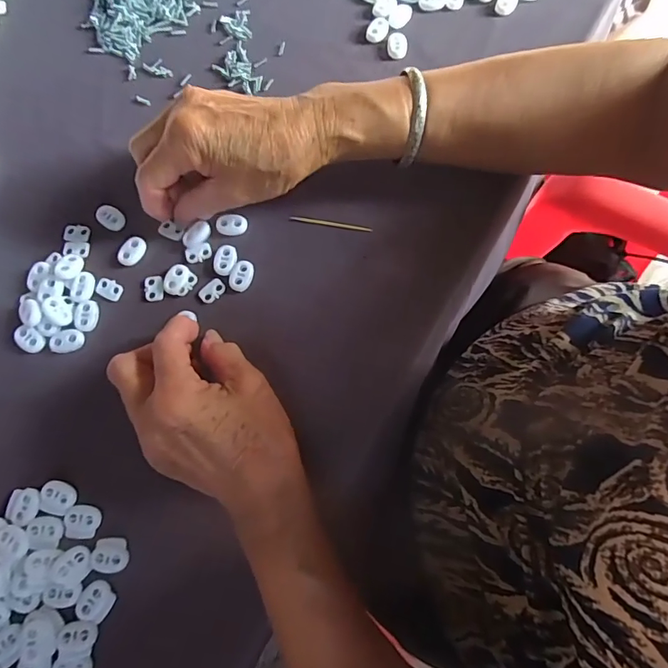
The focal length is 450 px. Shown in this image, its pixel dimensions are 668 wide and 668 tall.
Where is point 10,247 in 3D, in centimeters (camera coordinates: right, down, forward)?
(-24.0, -6.4, 33.3)

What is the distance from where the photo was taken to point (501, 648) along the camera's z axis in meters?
0.287

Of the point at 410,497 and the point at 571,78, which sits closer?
the point at 571,78

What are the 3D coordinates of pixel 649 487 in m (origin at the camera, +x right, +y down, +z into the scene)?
(0.135, 0.066, 0.193)

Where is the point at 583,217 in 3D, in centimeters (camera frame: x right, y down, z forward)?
(21.3, -9.9, 38.3)

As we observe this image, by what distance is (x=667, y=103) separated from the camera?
0.247 metres

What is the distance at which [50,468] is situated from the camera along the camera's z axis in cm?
29.2

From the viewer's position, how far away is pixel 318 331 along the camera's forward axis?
12.45 inches

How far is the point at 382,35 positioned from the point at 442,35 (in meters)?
0.051

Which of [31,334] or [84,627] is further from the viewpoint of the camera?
[31,334]

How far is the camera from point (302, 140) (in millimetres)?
274

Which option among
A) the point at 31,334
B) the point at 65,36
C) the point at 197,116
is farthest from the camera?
the point at 65,36

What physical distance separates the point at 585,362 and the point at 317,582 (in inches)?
7.76

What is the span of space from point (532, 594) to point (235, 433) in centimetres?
18.7

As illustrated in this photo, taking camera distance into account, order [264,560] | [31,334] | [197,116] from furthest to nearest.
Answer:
1. [31,334]
2. [197,116]
3. [264,560]

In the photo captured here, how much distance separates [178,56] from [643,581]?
45.8 centimetres

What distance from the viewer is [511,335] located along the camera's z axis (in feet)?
1.095

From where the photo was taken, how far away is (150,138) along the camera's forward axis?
0.940 feet

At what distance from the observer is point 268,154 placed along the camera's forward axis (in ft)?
0.895

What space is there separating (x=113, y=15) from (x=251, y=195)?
23.7 cm

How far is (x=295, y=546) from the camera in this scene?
0.235 m

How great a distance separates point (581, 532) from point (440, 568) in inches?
4.80
